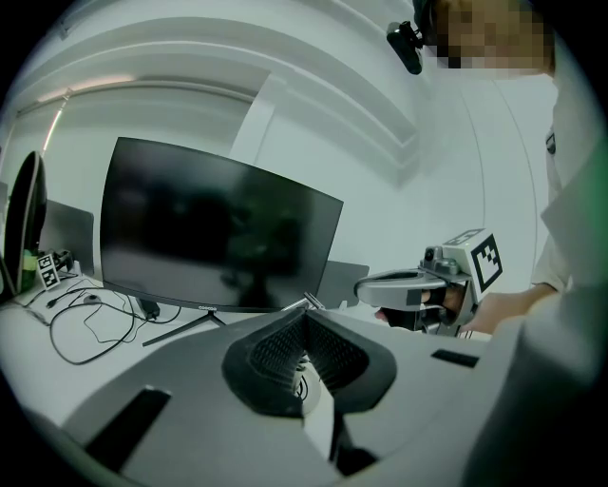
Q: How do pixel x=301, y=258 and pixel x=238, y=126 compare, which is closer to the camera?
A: pixel x=301, y=258
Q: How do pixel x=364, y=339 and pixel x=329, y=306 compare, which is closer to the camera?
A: pixel x=364, y=339
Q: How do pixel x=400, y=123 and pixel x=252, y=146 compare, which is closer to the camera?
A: pixel x=252, y=146
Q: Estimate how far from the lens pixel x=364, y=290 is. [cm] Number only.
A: 15.6
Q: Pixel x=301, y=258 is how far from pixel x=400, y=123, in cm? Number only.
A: 114.8
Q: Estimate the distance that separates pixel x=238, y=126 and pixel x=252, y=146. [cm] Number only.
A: 29.3
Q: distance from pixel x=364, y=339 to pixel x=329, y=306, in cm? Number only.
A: 64.2
